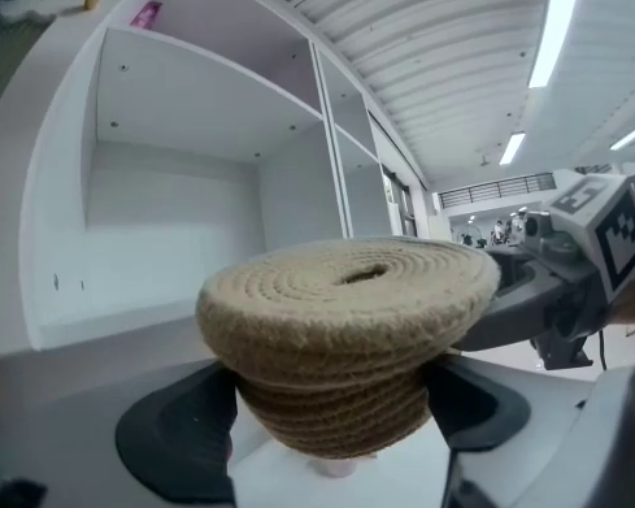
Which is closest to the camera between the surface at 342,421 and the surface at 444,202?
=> the surface at 342,421
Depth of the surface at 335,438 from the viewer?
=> 7.0 cm
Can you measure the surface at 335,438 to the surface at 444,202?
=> 503.7 cm
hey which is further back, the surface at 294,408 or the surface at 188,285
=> the surface at 188,285
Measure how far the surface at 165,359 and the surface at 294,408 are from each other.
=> 46.9 cm
